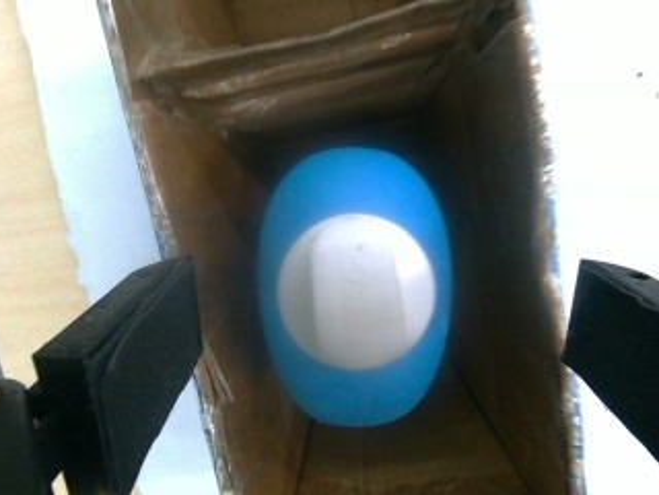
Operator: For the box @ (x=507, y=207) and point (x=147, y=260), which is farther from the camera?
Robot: It would be point (x=147, y=260).
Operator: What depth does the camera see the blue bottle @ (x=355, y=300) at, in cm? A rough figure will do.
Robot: Maybe 9 centimetres.
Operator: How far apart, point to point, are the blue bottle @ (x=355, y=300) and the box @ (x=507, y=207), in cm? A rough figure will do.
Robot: Close to 7 centimetres.
